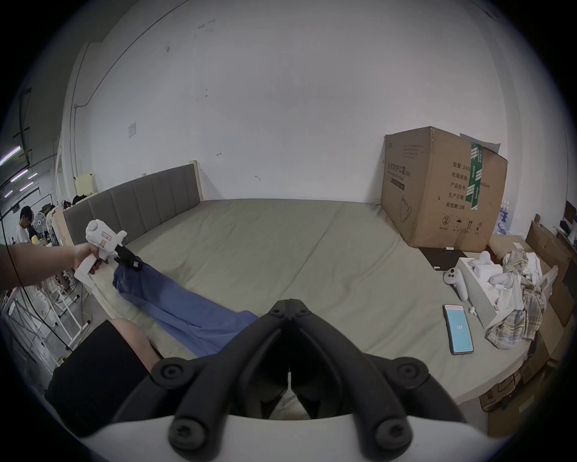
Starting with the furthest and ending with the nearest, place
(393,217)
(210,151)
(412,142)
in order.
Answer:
(210,151) > (393,217) > (412,142)

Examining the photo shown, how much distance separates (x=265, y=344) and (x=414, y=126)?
1.396 m

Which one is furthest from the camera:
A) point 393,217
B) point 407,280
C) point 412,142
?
point 393,217

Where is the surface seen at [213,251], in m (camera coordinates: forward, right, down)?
(0.650, -0.304, 0.081)

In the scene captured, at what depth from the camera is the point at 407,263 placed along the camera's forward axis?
20.43 inches

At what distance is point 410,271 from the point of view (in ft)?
1.560

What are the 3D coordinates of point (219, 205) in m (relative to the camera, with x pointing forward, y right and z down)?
(1.238, -0.528, -0.200)

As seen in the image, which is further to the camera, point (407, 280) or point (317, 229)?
point (317, 229)

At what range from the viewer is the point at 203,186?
141.6 cm

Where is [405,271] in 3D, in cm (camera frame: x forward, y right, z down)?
(48.1, 39.8, 13.5)

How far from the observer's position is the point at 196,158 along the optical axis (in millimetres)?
1306

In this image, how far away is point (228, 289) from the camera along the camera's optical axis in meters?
0.461

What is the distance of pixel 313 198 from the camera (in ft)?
4.098

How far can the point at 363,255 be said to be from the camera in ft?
1.903

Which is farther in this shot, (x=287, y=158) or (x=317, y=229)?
(x=287, y=158)

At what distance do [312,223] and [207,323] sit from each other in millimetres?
656

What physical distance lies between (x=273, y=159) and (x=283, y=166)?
9.7cm

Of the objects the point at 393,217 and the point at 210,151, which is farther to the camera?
the point at 210,151

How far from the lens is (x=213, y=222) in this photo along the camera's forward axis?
3.045ft

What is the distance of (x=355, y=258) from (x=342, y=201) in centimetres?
70.3

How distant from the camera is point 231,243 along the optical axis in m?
0.702

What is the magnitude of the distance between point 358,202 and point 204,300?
3.680 feet

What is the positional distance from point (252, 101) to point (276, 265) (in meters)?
1.187
